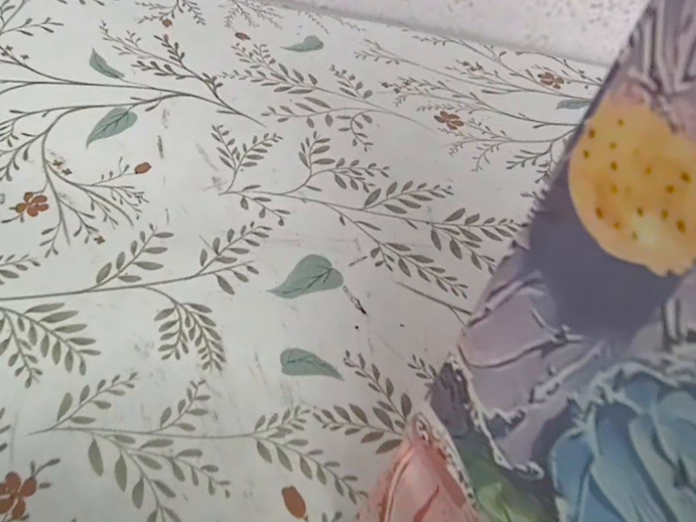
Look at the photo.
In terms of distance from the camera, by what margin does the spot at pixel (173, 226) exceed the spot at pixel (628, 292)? The gap is 17 cm.
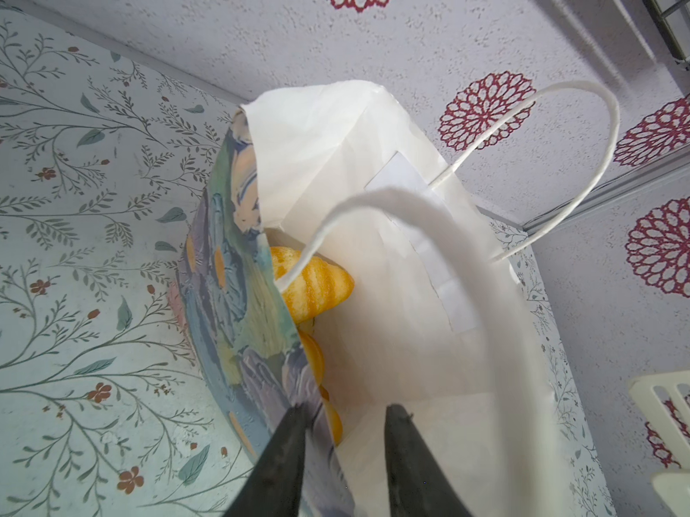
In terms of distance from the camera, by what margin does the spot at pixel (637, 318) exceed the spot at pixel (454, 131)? The gap is 9 cm.
